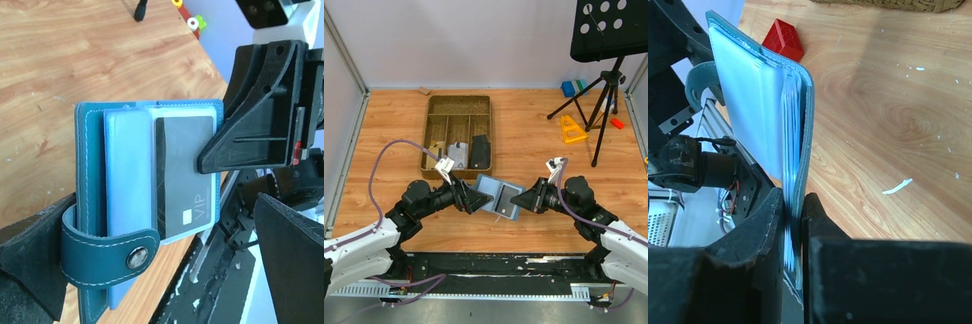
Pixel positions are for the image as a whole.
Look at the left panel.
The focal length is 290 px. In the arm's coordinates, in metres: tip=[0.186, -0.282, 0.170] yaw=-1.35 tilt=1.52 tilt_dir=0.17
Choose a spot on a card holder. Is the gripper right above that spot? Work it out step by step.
Card holder: pixel (120, 169)
Where the gripper would land: (43, 265)
Offset right in the picture ≈ -0.032 m (measured parallel to the ground, though from here the point appears right of the landing spot)
Offset up in the picture ≈ 0.002 m
Picture right, in the arm's axes = (cos(yaw), sin(yaw)) = (cos(-1.35), sin(-1.35)) = (0.219, -0.976)
Picture up, in the arm's axes = (-sin(yaw), cos(yaw)) = (0.976, 0.219)
Move = offset right × picture right + offset up × picture up = -0.032 × (0.219, -0.976) + 0.002 × (0.976, 0.219) = (-0.005, 0.032) m
Goal = tip + move = (0.186, -0.282) + (-0.005, 0.032) = (0.181, -0.250) m
Distance to move = √((-0.005)² + 0.032²) = 0.032 m
Lined up (within 0.02 m)? 0.032 ≥ 0.02, so no
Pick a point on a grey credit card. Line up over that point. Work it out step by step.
Grey credit card: pixel (186, 172)
Where the gripper would land: (43, 265)
Offset right in the picture ≈ 0.037 m
Offset up in the picture ≈ 0.044 m
Picture right, in the arm's axes = (cos(yaw), sin(yaw)) = (cos(-1.35), sin(-1.35)) = (0.219, -0.976)
Picture up, in the arm's axes = (-sin(yaw), cos(yaw)) = (0.976, 0.219)
Move = offset right × picture right + offset up × picture up = 0.037 × (0.219, -0.976) + 0.044 × (0.976, 0.219) = (0.051, -0.026) m
Goal = tip + move = (0.186, -0.282) + (0.051, -0.026) = (0.237, -0.308) m
Distance to move = √(0.051² + (-0.026)²) = 0.057 m
Lined up before the move (within 0.02 m)? 0.057 ≥ 0.02, so no
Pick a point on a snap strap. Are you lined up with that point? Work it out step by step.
Snap strap: pixel (111, 253)
Where the gripper would land: (43, 265)
Offset right in the picture ≈ -0.035 m (measured parallel to the ground, though from here the point appears right of the landing spot)
Offset up in the picture ≈ -0.038 m (measured parallel to the ground, though from here the point appears above the landing spot)
Picture right, in the arm's axes = (cos(yaw), sin(yaw)) = (cos(-1.35), sin(-1.35)) = (0.219, -0.976)
Picture up, in the arm's axes = (-sin(yaw), cos(yaw)) = (0.976, 0.219)
Move = offset right × picture right + offset up × picture up = -0.035 × (0.219, -0.976) + (-0.038) × (0.976, 0.219) = (-0.045, 0.026) m
Goal = tip + move = (0.186, -0.282) + (-0.045, 0.026) = (0.141, -0.256) m
Distance to move = √((-0.045)² + 0.026²) = 0.052 m
Lined up (within 0.02 m)? 0.052 ≥ 0.02, so no
